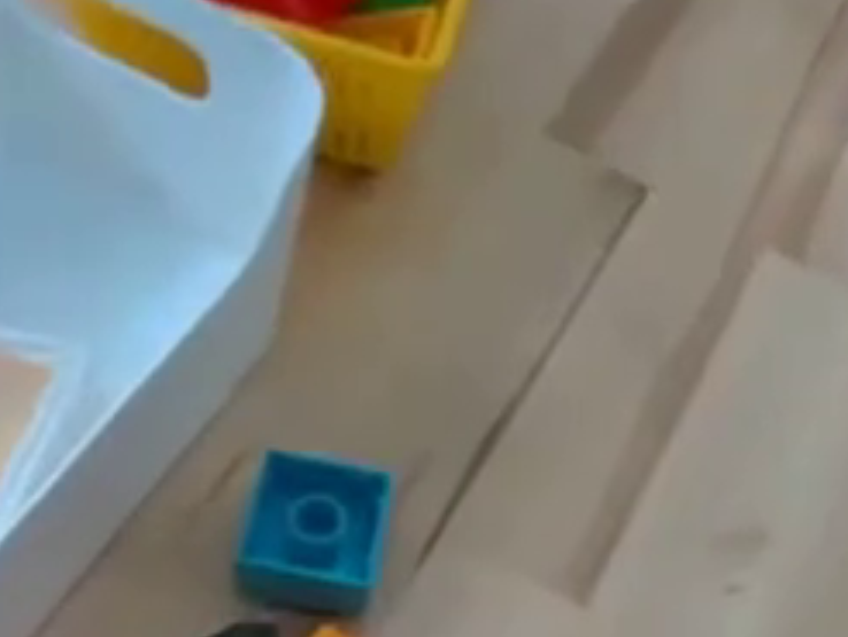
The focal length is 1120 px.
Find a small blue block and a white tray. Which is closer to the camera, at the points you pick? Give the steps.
Small blue block: at (315, 528), depth ≈ 27.2 cm
White tray: at (108, 287), depth ≈ 30.5 cm
Depths: 27.2 < 30.5
Answer: small blue block
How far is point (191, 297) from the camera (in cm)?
30.9
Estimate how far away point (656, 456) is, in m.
0.327
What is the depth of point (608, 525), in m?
0.311
